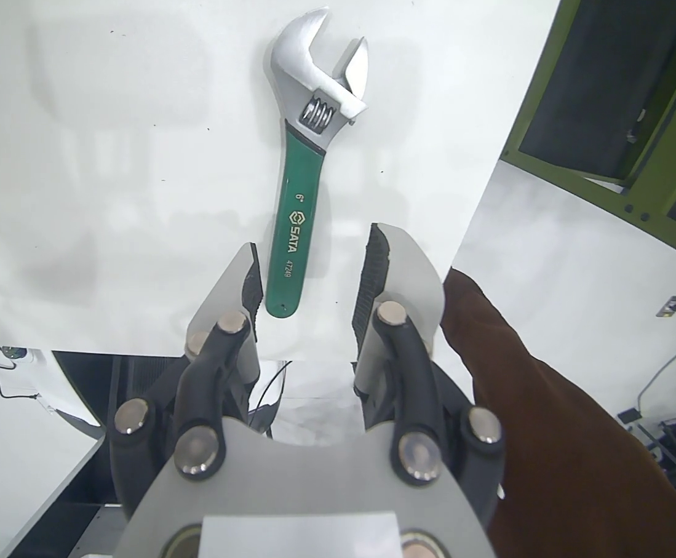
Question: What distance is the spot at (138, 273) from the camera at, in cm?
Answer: 16.3 cm

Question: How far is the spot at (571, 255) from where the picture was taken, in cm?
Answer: 109.0 cm

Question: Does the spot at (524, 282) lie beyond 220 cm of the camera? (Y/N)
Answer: N

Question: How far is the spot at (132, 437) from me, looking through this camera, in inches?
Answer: 2.5 in

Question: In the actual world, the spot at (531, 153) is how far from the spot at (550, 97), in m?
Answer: 0.117 m

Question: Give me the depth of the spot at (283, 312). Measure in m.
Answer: 0.186 m

